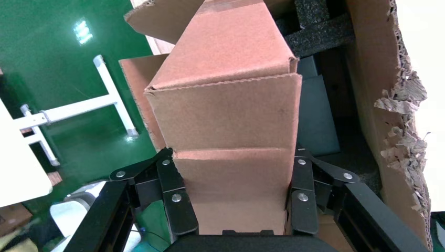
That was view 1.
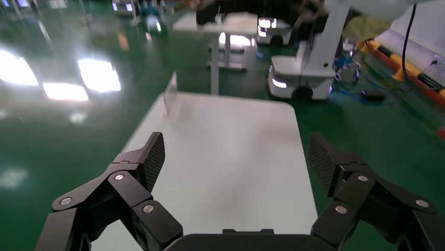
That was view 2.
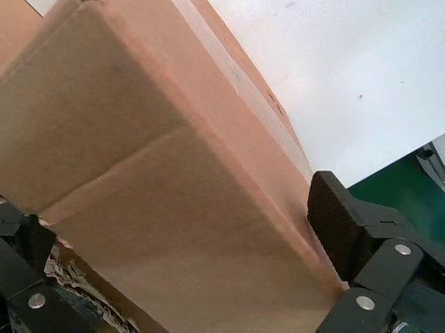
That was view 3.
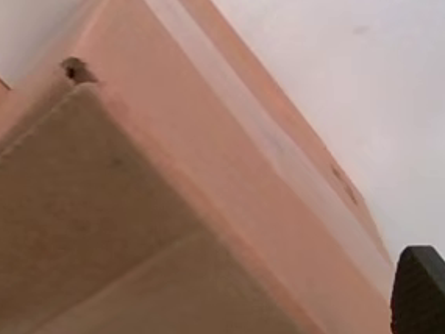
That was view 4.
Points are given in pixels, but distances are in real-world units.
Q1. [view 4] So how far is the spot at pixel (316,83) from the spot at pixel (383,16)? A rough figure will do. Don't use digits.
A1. forty-one millimetres

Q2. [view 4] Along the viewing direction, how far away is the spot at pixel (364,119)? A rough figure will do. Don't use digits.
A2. three hundred forty-three millimetres

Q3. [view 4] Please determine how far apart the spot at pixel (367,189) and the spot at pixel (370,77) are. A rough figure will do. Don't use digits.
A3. sixty millimetres

